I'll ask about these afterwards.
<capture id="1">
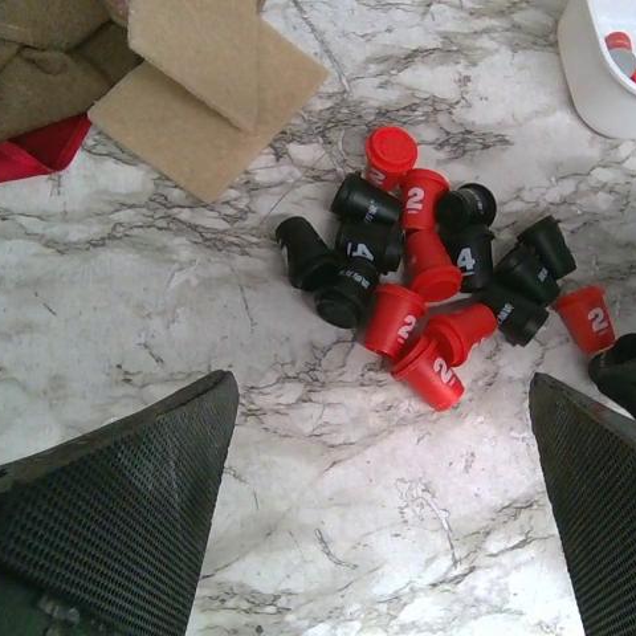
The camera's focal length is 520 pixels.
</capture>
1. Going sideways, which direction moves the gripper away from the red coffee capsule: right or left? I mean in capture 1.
left
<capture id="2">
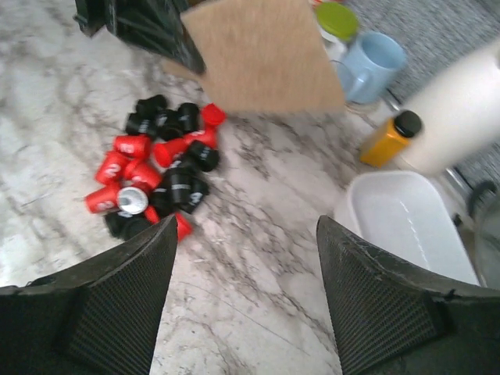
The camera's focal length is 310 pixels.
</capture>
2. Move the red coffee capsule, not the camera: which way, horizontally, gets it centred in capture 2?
right
